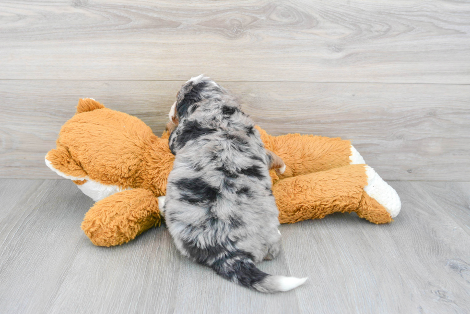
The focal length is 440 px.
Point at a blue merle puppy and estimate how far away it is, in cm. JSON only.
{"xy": [222, 188], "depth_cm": 63.8}
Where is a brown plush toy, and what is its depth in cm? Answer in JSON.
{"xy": [148, 163], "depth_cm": 74.4}
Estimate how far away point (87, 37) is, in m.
0.809
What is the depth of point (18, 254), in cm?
69.1
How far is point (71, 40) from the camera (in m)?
0.811
